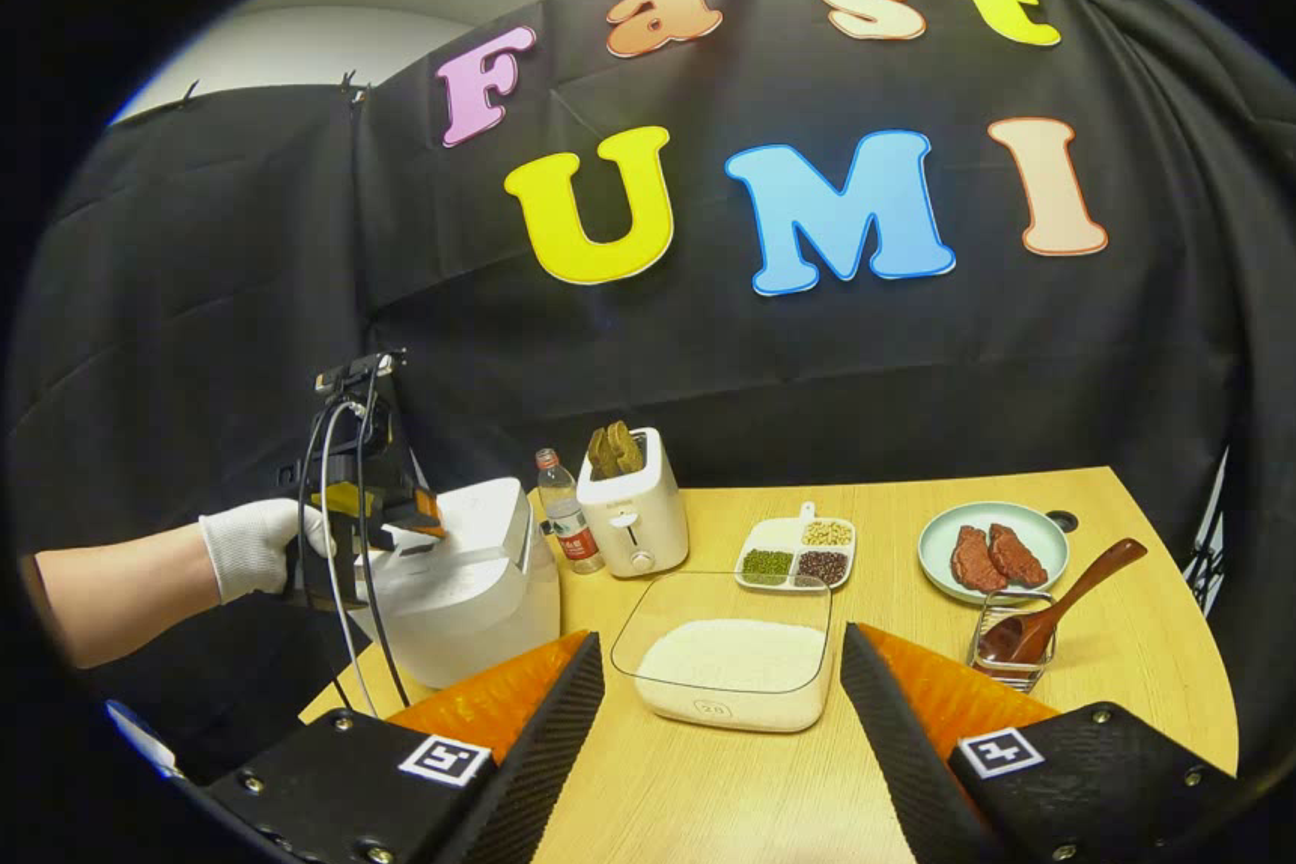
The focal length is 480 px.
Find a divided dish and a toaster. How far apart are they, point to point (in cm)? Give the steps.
Divided dish: at (795, 557), depth ≈ 64.0 cm
Toaster: at (640, 514), depth ≈ 62.8 cm
Difference in the image plane ≈ 22.1 cm
Depth difference = 64.0 - 62.8 = 1.2 cm
Distance = √(difference in the image plane² + depth difference²) = √(22.1² + 1.2²) = 22.1 cm
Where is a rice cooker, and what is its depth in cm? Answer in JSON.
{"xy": [471, 595], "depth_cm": 43.0}
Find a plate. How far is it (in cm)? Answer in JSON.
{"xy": [938, 550], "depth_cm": 58.9}
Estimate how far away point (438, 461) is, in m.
1.043
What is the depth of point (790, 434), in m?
0.886
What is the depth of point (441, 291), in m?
0.876
